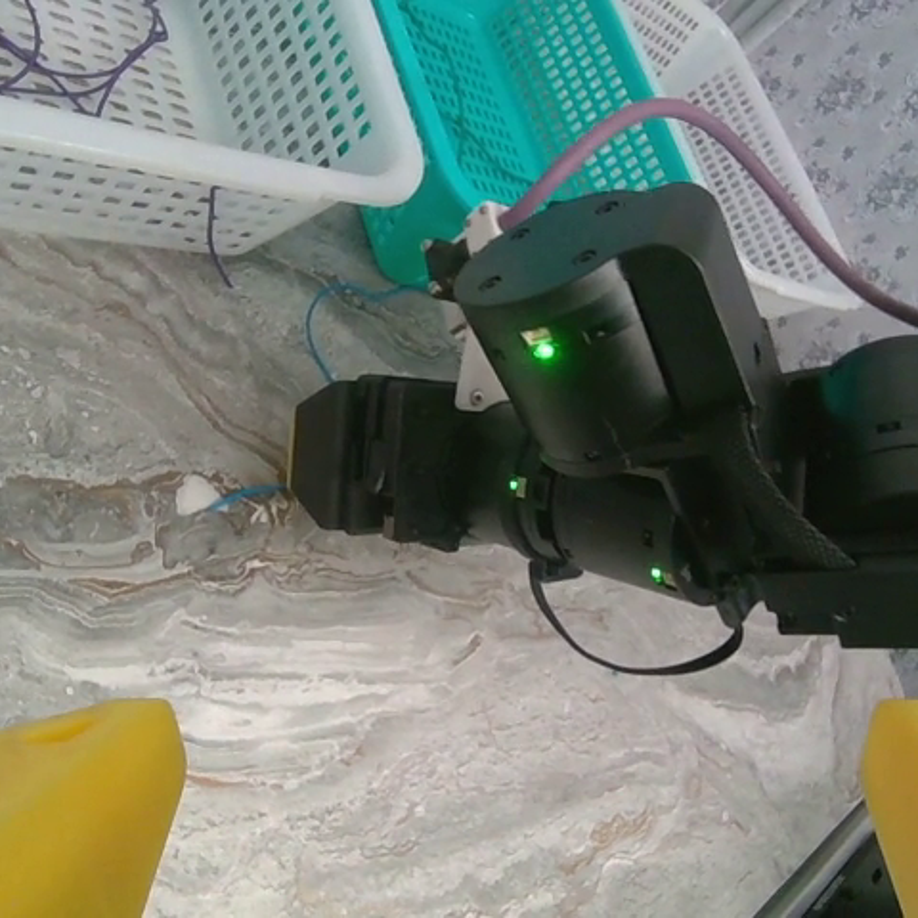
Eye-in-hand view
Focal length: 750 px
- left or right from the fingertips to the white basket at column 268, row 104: Left.
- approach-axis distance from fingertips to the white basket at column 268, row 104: 0.343 m.
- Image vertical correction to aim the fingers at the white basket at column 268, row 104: Up.
